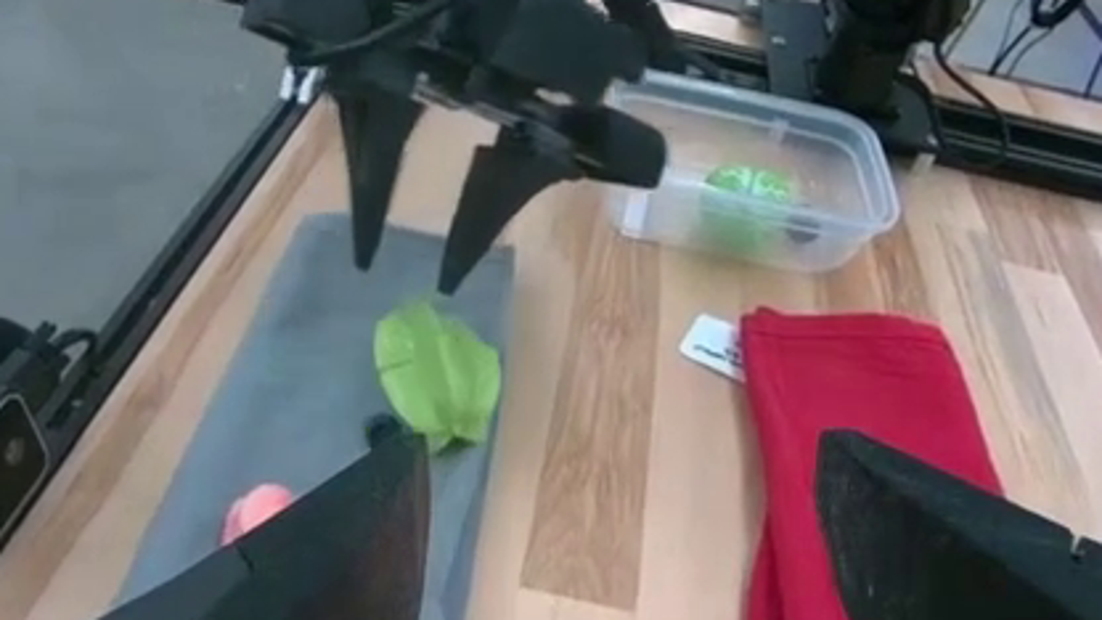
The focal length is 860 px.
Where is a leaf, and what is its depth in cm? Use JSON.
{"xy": [435, 372], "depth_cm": 35.7}
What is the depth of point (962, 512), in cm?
7.9
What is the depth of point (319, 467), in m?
0.35
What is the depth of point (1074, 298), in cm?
53.7
